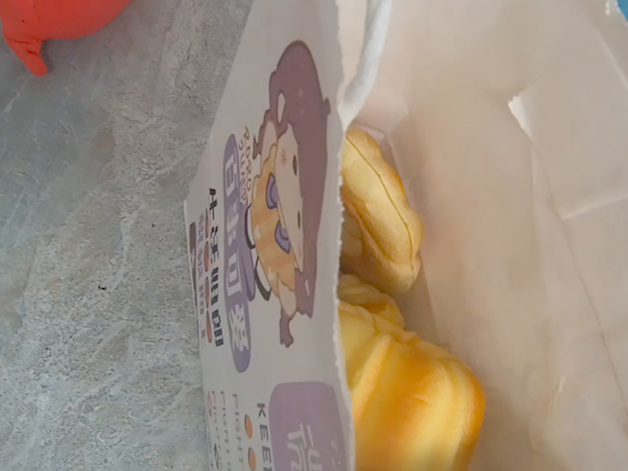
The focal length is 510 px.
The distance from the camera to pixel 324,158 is 0.113 m.
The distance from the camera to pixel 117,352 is 0.323 m.
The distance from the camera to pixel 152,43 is 0.370 m.
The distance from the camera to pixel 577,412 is 0.207 m.
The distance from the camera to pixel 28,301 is 0.312 m.
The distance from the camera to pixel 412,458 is 0.219 m.
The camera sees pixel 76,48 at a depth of 0.351 m.
